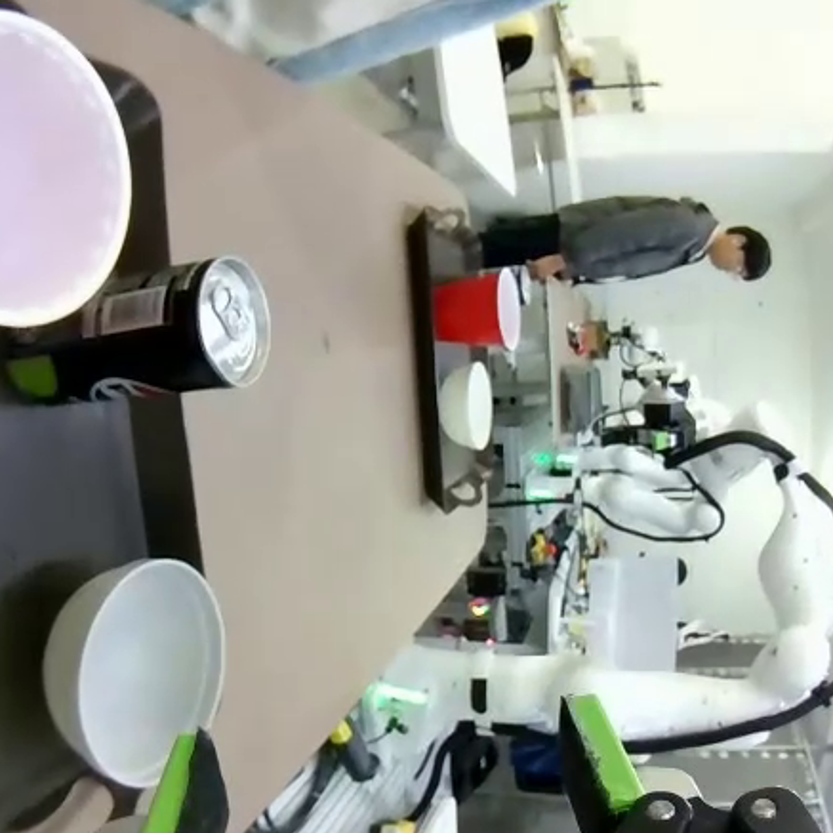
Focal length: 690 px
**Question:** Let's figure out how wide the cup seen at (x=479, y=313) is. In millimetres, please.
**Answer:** 120 millimetres

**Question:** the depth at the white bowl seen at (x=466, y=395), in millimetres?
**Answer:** 907 millimetres

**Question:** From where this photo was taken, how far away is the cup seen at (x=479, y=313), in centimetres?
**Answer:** 88.8 centimetres

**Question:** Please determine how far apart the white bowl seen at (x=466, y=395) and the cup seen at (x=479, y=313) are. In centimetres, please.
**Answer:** 11.1 centimetres

